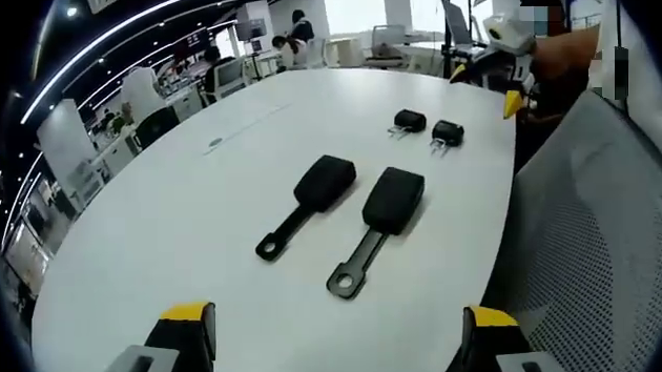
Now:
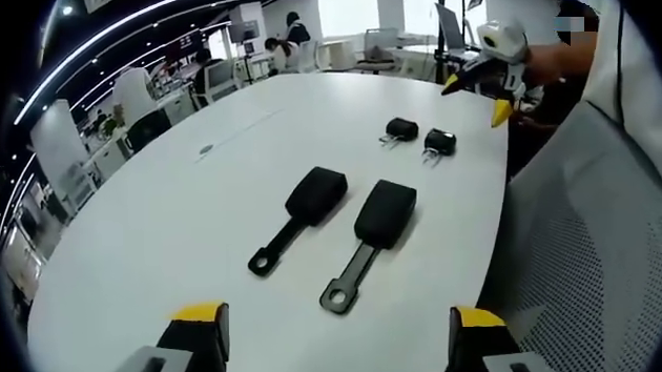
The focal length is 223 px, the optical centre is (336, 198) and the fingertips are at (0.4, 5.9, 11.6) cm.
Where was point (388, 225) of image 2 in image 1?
[396, 212]
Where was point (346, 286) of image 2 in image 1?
[353, 270]
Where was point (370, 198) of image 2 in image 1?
[378, 184]
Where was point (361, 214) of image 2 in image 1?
[369, 201]
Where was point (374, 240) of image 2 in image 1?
[382, 226]
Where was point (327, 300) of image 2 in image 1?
[334, 284]
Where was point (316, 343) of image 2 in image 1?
[322, 326]
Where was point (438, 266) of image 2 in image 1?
[446, 253]
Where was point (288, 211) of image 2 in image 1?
[296, 198]
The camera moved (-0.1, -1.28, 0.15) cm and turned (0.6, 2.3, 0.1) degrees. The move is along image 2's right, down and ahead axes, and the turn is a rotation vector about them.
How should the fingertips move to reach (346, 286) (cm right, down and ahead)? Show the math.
In image 1: (353, 270)
Lens distortion: too large to triangulate
Depth by eye ~ 19.3 cm
Right of the camera ~ 0.9 cm
Down from the camera ~ 8.0 cm
Offset = (right, down, depth) - fingertips = (0.9, 8.0, 19.3) - (0.4, 5.9, 11.6) = (0.5, 2.1, 7.7) cm
Between the fingers? no
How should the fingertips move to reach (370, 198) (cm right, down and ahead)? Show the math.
In image 1: (378, 184)
Lens distortion: small
Without the rotation = (378, 184) rotated by (-0.6, -2.3, -0.1) degrees = (369, 186)
Shift in y = 186 - 198 = -12 px
Pixels from centre = 186 - 198 = -12 px
Depth = (focal length * move down - pixels from centre * move ahead) / shift = (223 * (-1.28) - (-12) * 0.15) / (-12) = (-285.44 - (-1.8)) / (-12) = -283.64 / (-12) = 23.6 cm
Right of the camera = (x - centre x) * depth / focal length = (370 - 336) * 23.6 / 223 = 3.6 cm
Down from the camera = (y - centre y) * depth / focal length = (198 - 198) * 23.6 / 223 = 0.0 cm
Offset = (right, down, depth) - fingertips = (3.6, 0.0, 23.6) - (0.4, 5.9, 11.6) = (3.2, -5.9, 12.0) cm
Between the fingers? no
